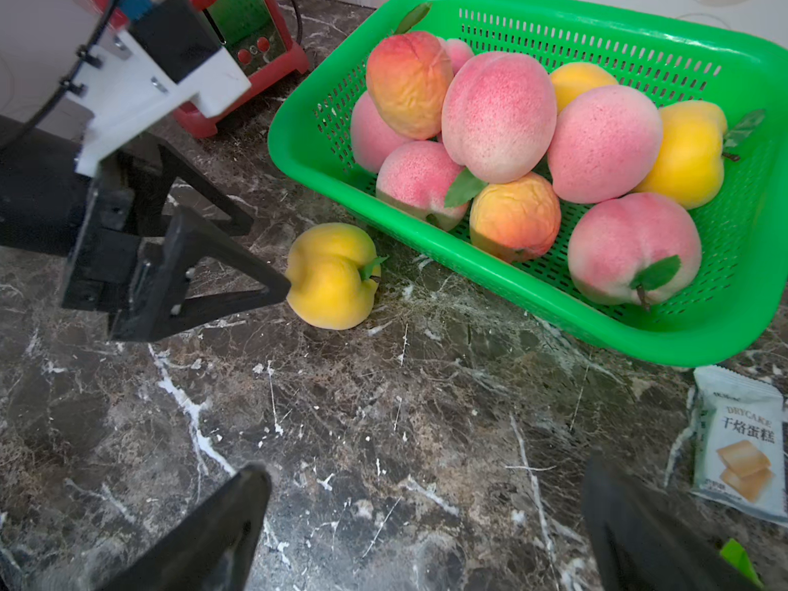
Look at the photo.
TCP lateral offset to the white snack packet seen at (740,472) ... 8 in right
left-right and up-down from the gripper's centerline to the basket seen at (679,60) ... 8 in right, 5 in up
end effector to the basket seen at (679,60) axial ... 11 in
fingertip plane to the white snack packet seen at (740,472) ... 3 in
